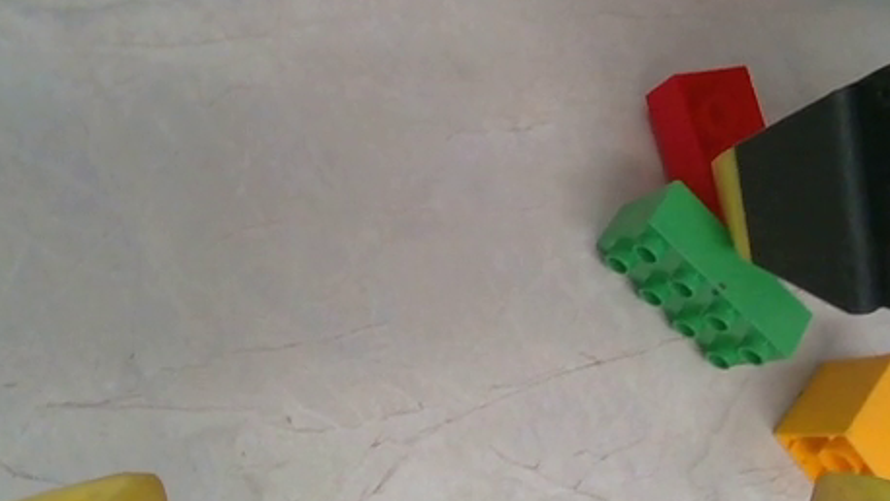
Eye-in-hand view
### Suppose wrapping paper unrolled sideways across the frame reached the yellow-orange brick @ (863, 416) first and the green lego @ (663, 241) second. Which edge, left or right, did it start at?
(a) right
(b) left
(a)

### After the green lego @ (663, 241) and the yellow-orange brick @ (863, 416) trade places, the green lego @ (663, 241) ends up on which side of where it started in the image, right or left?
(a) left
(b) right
(b)

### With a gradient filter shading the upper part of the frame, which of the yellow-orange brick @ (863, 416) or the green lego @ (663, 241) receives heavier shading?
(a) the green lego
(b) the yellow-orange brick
(a)

